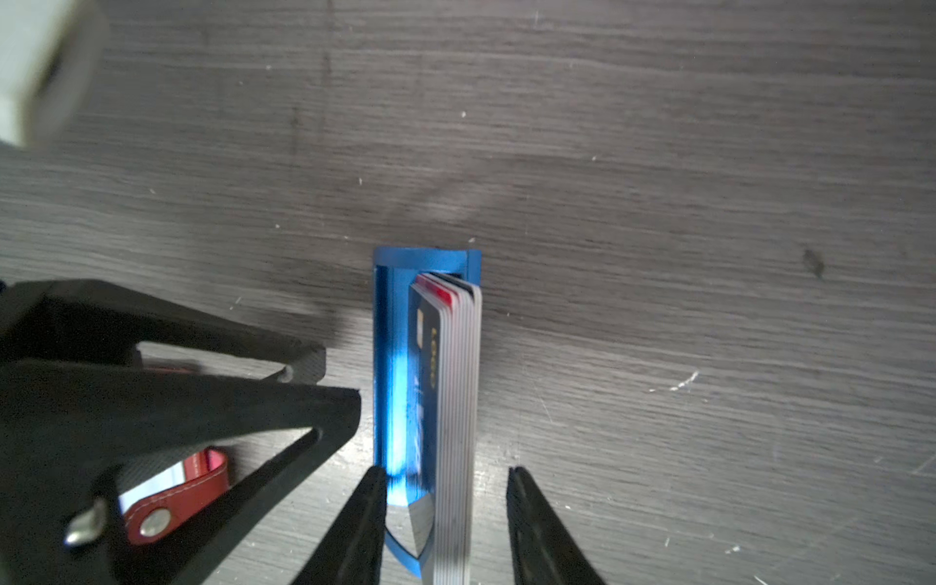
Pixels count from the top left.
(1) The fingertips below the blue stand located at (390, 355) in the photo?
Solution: Yes.
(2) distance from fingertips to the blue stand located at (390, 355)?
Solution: Distance from the fingertips to the blue stand located at (390, 355): 5.2 centimetres.
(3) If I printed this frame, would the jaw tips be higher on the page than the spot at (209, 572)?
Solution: Yes.
